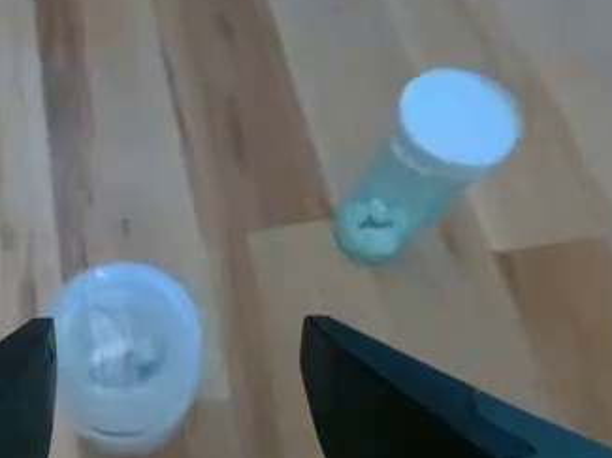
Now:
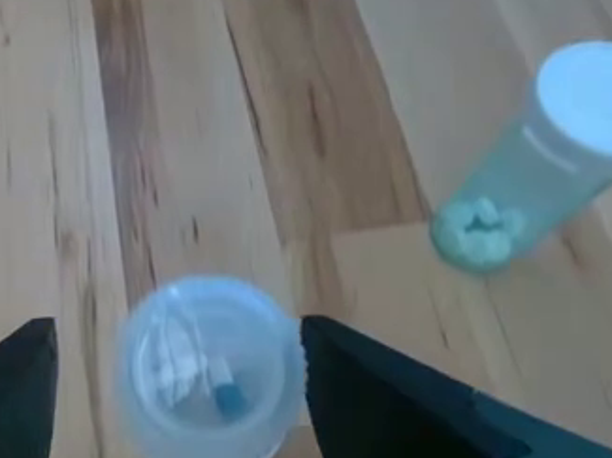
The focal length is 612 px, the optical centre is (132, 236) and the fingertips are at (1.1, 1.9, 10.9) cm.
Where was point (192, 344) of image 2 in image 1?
[119, 325]
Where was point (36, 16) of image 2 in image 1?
out of view
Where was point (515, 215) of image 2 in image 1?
[400, 214]
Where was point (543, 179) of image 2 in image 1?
[415, 183]
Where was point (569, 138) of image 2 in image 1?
[425, 151]
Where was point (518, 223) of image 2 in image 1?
[403, 221]
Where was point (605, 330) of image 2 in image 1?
[475, 314]
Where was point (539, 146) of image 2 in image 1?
[403, 157]
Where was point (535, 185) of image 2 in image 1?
[411, 188]
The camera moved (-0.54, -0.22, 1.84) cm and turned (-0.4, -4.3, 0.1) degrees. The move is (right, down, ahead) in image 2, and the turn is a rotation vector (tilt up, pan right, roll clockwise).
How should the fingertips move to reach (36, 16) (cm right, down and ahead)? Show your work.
In image 1: out of view, so can't triangulate
Depth ≈ 20.9 cm
Right of the camera = (x - centre x) × depth / focal length = (36 - 132) × 20.9 / 612 = -3.3 cm
Down from the camera = (y - centre y) × depth / focal length = (16 - 236) × 20.9 / 612 = -7.5 cm
From the fingertips = (right, down, depth) - fingertips = (-3.3, -7.5, 20.9) - (1.1, 1.9, 10.9) = (-4.4, -9.4, 10.0) cm
Between the fingers? no
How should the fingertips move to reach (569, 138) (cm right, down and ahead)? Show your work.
In image 1: (425, 151)
Lens distortion: small
With the camera's turn undone = (425, 151) rotated by (0.4, 4.3, -0.1) degrees = (484, 143)
Parallax in x = 484 - 569 = -85 px
Pixels from centre = 484 - 132 = 352 px
Depth = (focal length × move right - pixels from centre × move ahead) / parallax = (612 × (-0.54) - 352 × 1.84) / (-85) = (-330.48 - 647.68) / (-85) = -978.16 / (-85) = 11.5 cm
Right of the camera = (x - centre x) × depth / focal length = (569 - 132) × 11.5 / 612 = 8.2 cm
Down from the camera = (y - centre y) × depth / focal length = (138 - 236) × 11.5 / 612 = -1.8 cm
From the fingertips = (right, down, depth) - fingertips = (8.2, -1.8, 11.5) - (1.1, 1.9, 10.9) = (7.1, -3.7, 0.6) cm
Between the fingers? no
